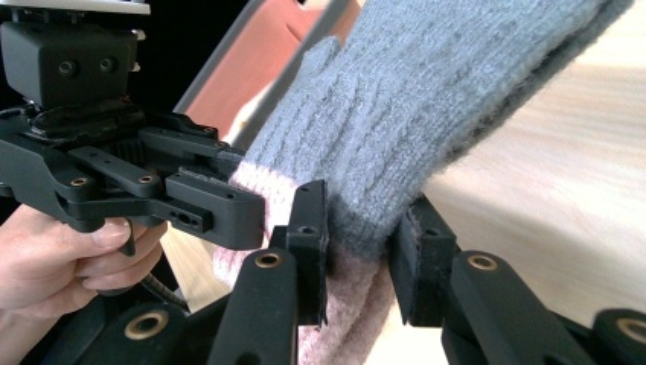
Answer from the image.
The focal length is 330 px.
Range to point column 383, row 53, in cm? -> 10.3cm
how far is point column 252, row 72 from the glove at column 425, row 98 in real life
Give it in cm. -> 39.5cm
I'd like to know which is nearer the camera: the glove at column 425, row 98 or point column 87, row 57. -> the glove at column 425, row 98
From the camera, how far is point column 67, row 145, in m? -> 0.152m
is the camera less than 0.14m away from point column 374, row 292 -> yes
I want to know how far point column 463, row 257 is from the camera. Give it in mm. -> 68mm
